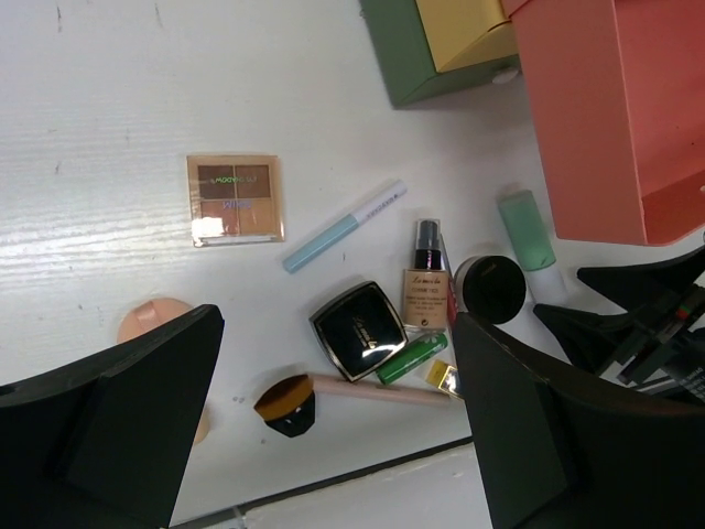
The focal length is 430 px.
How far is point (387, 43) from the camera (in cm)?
34.5
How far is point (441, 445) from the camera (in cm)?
39.7
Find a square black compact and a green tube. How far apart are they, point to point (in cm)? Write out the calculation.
Square black compact: at (358, 327), depth ≈ 34.9 cm
Green tube: at (426, 346), depth ≈ 37.1 cm
Offset in the image plane ≈ 6.2 cm
Depth offset = 37.1 − 34.9 = 2.2 cm
Distance = √(offset in the image plane² + depth offset²) = √(6.2² + 2.2²) = 6.6 cm
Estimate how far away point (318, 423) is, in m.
0.358
